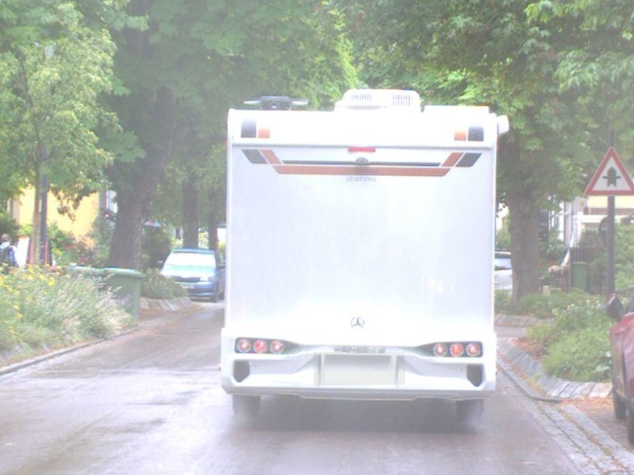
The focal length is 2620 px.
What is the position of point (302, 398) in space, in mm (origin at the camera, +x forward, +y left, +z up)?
(20878, 113, -1274)

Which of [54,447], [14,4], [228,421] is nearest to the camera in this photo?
[54,447]

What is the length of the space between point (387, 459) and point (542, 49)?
446 inches

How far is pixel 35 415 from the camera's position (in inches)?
913

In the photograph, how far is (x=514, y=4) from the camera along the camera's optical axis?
31593 millimetres

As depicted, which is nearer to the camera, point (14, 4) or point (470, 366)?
point (470, 366)

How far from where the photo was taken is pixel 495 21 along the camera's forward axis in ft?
101

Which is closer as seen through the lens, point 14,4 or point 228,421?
point 228,421

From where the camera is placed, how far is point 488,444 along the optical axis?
20.5m

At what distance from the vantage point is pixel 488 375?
20.9 metres

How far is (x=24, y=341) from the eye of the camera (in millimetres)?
32729

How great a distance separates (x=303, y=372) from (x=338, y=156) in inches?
68.3

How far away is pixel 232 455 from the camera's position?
19.0 m

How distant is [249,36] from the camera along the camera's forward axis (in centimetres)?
5614

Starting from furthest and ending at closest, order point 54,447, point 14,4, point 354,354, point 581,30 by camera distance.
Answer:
point 581,30 > point 14,4 > point 354,354 > point 54,447

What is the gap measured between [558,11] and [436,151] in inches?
325

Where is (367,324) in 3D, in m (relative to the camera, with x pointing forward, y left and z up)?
(20.92, -0.40, -0.69)

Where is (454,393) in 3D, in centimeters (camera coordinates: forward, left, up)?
(2084, -110, -123)

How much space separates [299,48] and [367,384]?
36.7m

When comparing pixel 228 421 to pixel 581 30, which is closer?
pixel 228 421

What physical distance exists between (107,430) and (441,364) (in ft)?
9.16

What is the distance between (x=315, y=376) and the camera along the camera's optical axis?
20866 millimetres

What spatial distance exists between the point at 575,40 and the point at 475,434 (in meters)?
11.9
